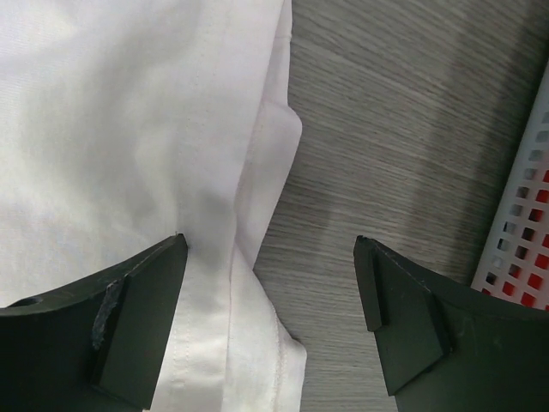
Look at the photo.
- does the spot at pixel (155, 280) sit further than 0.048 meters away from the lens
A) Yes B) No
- A)
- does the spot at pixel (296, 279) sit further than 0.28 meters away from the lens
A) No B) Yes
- A)
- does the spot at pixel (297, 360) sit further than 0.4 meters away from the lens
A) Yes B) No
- B)
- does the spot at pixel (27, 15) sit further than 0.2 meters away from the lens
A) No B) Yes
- A)
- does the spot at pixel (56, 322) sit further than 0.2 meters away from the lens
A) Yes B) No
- B)
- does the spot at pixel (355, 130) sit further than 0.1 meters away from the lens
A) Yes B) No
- A)
